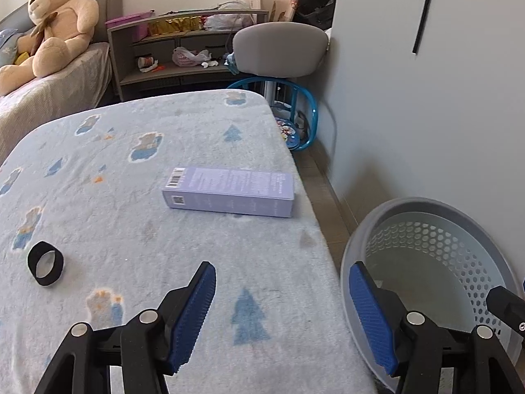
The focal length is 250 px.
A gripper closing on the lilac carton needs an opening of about 52 millimeters.
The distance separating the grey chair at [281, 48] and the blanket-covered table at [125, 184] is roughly 753 millimeters.
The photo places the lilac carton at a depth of 270 millimeters.
